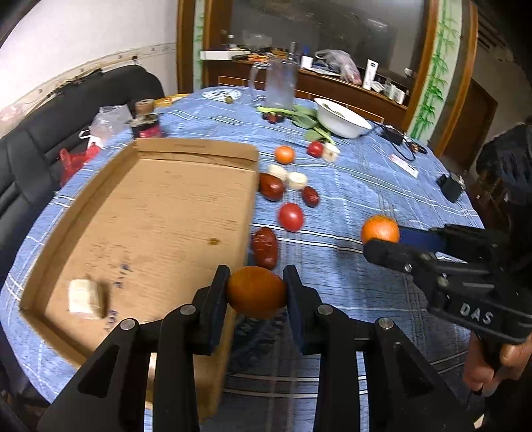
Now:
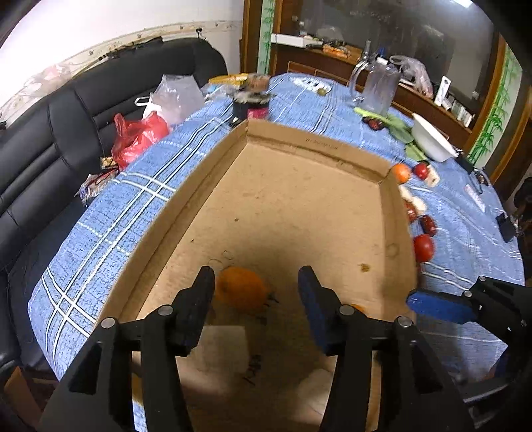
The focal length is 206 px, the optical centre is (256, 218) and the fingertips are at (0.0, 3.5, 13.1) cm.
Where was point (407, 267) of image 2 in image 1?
[243, 234]
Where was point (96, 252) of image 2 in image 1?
[34, 252]
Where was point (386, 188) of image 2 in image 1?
[254, 171]
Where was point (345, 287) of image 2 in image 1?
[190, 259]
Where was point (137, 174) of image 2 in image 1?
[63, 197]
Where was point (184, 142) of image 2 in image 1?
[95, 166]
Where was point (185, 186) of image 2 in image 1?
[79, 199]
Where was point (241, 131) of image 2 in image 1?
[129, 150]
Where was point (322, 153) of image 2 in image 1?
[194, 153]
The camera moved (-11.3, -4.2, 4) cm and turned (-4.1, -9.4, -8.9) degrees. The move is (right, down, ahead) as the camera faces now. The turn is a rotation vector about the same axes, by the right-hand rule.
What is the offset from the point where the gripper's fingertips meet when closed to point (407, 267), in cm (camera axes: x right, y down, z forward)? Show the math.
In image 1: (243, 234)
Lens distortion: too large to triangulate
Depth by eye ≈ 13.9 cm
Right of the camera ≈ 13.1 cm
Down from the camera ≈ 4.3 cm
From the fingertips = (right, down, depth) − fingertips = (13.1, 4.3, 13.9) − (0.0, 3.5, 13.1) = (13.1, 0.8, 0.8) cm
Is that point where the fingertips would close? no
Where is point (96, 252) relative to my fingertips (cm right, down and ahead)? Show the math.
In image 1: (34, 252)
Lens distortion: too large to triangulate
Depth by eye ≈ 14.4 cm
Right of the camera ≈ -14.6 cm
Down from the camera ≈ 3.1 cm
From the fingertips = (right, down, depth) − fingertips = (-14.6, 3.1, 14.4) − (0.0, 3.5, 13.1) = (-14.6, -0.4, 1.3) cm
Is that point where the fingertips would close? no
